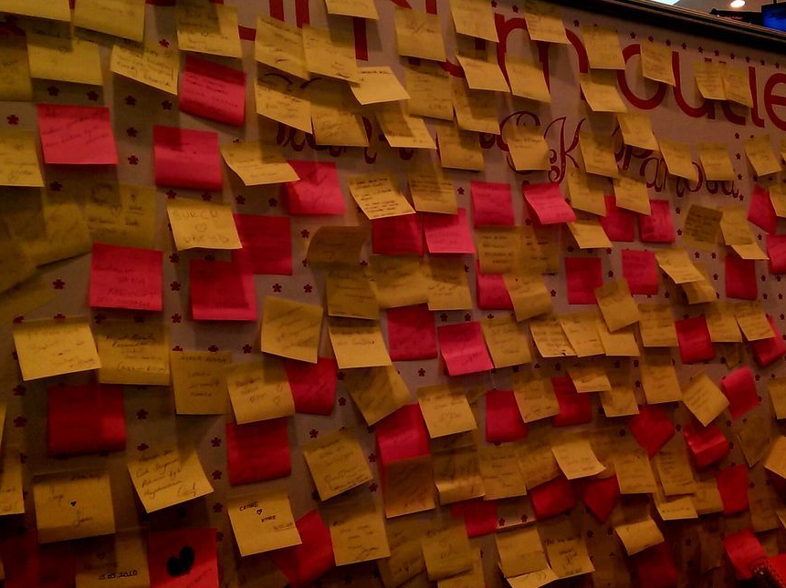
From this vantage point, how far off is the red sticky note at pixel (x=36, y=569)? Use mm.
740 millimetres
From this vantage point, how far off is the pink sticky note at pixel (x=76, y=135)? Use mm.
776 millimetres
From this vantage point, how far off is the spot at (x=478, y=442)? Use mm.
960 millimetres
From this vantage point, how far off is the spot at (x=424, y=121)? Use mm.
953 millimetres
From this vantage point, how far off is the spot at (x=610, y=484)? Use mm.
1042 millimetres
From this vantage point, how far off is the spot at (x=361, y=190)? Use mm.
907 millimetres
